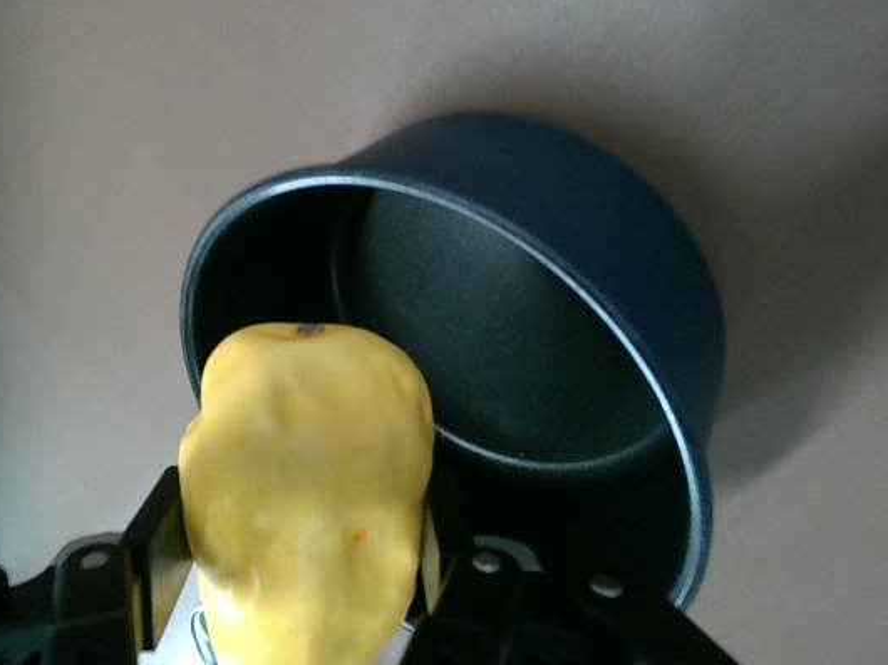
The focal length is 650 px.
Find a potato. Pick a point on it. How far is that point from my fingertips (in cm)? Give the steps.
Where the fingertips would meet: pixel (313, 501), depth ≈ 16.4 cm
Potato: pixel (304, 498), depth ≈ 12.9 cm
Ahead = object depth - fingertip depth = 12.9 - 16.4 = -3.5 cm
Right of the fingertips ≈ 0.0 cm
Down from the fingertips ≈ -1.4 cm
Total distance = √(ahead² + right² + down²) = √((-3.5)² + 0.0² + (-1.4)²) = 3.8 cm
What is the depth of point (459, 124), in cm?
21.5
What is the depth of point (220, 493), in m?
0.130
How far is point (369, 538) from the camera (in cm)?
13.4
